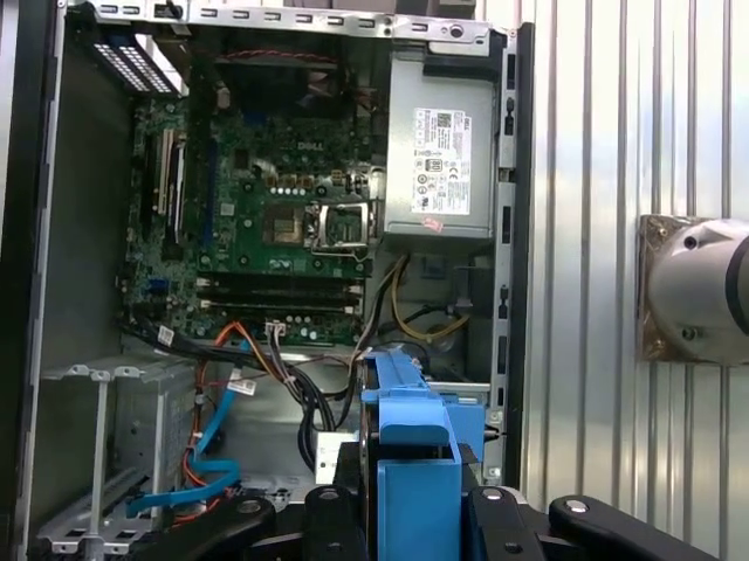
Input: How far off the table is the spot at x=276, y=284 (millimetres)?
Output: 23 mm
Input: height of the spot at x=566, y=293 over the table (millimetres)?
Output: 0 mm
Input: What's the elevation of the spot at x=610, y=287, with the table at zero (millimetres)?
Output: 0 mm
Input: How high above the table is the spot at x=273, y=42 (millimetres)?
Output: 159 mm
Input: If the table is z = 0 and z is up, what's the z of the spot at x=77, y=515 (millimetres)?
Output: 122 mm
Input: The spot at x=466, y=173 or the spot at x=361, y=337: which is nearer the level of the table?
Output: the spot at x=361, y=337
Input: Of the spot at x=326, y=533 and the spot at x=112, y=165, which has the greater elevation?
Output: the spot at x=326, y=533
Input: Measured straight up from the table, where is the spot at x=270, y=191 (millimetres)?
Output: 15 mm
